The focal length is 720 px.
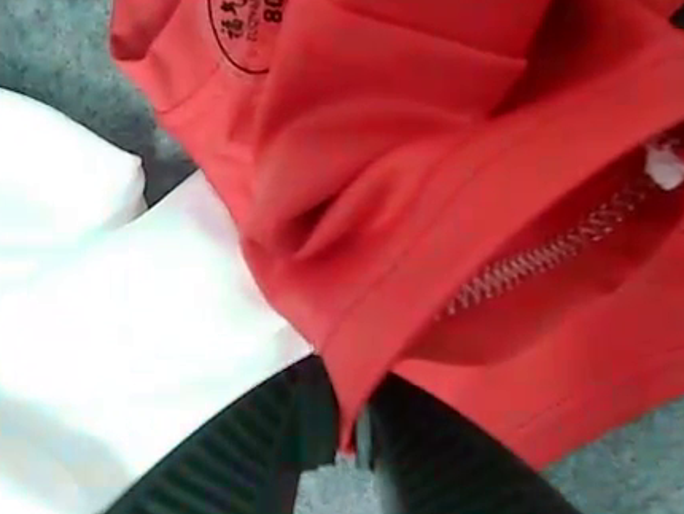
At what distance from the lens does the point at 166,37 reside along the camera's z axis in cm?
16.0

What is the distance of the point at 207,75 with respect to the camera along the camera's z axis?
0.526 ft

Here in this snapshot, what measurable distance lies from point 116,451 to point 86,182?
7.1cm

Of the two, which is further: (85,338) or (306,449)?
(85,338)

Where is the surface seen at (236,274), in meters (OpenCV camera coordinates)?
(-0.028, 0.005, 0.191)

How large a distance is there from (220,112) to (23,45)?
5.9 centimetres

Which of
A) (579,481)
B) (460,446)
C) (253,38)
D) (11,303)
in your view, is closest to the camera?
(460,446)

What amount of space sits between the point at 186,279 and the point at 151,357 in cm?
2.3

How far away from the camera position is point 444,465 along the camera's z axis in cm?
10.3

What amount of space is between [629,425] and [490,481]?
148 millimetres

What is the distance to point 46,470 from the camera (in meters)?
0.183

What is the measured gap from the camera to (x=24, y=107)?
0.177 meters

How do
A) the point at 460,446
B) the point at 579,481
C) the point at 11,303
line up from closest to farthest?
1. the point at 460,446
2. the point at 11,303
3. the point at 579,481

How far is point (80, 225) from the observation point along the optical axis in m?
0.182

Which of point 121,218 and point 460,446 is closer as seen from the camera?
point 460,446

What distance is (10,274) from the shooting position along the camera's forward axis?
0.592ft

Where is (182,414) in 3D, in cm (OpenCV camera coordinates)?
(-4.3, 4.2, 19.6)

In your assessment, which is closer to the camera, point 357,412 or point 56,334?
point 357,412

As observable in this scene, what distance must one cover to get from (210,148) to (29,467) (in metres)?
0.090

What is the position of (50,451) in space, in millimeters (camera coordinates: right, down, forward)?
(-73, 49, 185)

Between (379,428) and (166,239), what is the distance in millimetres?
91

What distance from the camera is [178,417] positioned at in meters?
0.196

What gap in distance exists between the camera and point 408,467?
0.104m
